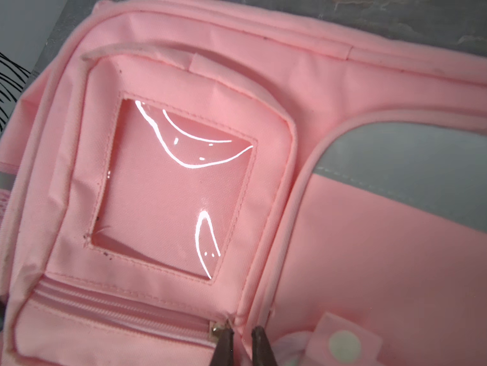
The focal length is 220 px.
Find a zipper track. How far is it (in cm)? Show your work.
Location: (165, 323)
Endpoints: (33, 290), (209, 336)
Span in the image = sqrt((209 - 33)**2 + (336 - 290)**2) = 182 px
True span ~ 9.5 cm
Depth = focal length * true span / span in the image = 220 * 9.5 / 182 = 11.5 cm
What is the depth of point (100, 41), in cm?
11.1
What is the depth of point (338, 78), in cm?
9.9
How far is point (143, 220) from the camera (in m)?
0.11
